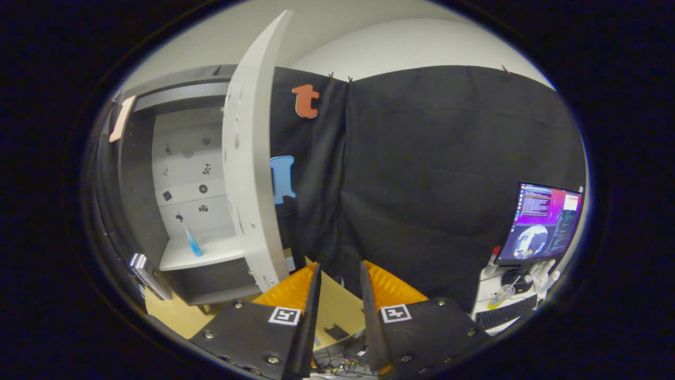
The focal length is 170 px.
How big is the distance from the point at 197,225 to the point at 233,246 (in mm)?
264

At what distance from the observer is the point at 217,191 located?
61.8cm

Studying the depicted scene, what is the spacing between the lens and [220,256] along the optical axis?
432 millimetres

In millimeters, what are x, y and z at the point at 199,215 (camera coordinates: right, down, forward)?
(-626, 95, 567)

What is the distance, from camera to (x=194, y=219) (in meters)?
0.551

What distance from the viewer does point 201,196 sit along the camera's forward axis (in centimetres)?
57.0

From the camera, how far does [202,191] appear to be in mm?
573

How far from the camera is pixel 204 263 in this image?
38.0cm

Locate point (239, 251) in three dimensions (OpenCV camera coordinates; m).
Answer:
(-0.344, 0.212, 0.487)

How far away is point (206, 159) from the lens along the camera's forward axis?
0.564 metres

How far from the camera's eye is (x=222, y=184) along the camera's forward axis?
631mm

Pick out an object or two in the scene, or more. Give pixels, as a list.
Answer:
- cabinet door (253, 174)

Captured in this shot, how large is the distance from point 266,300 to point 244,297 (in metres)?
0.623
